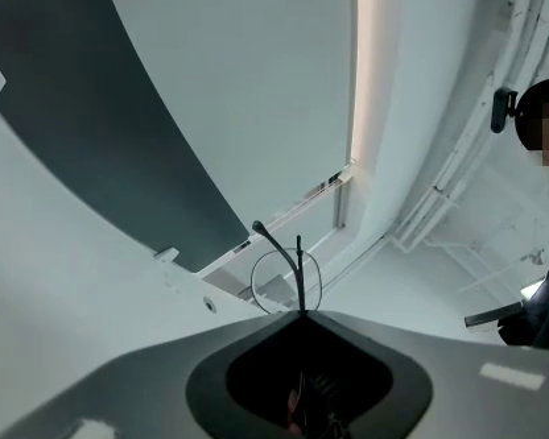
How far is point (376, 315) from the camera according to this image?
214.3 cm

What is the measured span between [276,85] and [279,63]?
64mm

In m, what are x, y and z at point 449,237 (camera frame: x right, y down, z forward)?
(2.404, 0.270, 2.122)

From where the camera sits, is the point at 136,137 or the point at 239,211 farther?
the point at 239,211

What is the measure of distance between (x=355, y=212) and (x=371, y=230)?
20.95 inches

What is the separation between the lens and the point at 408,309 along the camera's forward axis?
207.1cm

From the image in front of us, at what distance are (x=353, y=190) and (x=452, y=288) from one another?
2292 mm

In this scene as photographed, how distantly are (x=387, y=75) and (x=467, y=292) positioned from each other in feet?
9.97

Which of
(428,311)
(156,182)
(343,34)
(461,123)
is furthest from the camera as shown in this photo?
(428,311)

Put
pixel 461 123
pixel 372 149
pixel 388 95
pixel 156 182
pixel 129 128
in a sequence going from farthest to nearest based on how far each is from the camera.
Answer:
pixel 461 123, pixel 372 149, pixel 388 95, pixel 156 182, pixel 129 128

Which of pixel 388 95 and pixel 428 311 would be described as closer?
pixel 388 95

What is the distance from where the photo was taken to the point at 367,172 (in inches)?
43.21

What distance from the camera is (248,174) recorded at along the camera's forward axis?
726 mm

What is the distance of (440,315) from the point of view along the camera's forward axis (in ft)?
6.23

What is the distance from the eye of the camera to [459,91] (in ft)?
3.24

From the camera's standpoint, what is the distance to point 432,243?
2340 millimetres

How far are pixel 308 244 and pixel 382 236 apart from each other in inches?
59.44

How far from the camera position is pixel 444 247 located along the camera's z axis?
7.363ft

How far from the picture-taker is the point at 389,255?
2474mm

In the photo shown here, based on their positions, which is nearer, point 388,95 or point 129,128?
point 129,128

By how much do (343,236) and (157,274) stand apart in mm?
1618

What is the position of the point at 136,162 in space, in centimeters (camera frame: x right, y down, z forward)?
(-27.8, -11.1, 35.9)

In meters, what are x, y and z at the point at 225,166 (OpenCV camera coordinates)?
(-0.165, -0.173, 0.645)
